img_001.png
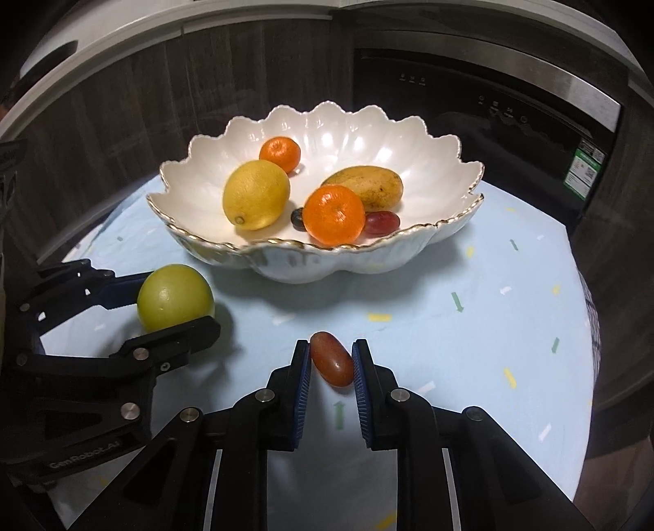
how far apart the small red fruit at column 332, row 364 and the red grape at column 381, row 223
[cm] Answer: 12.0 cm
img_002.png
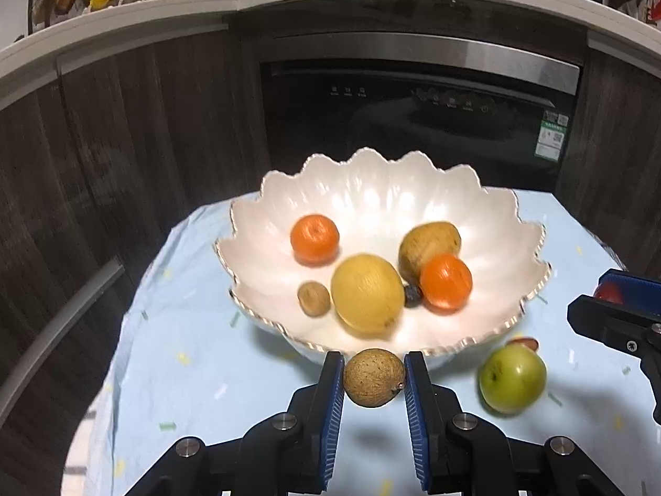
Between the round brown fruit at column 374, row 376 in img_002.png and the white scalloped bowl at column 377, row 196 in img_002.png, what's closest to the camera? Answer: the round brown fruit
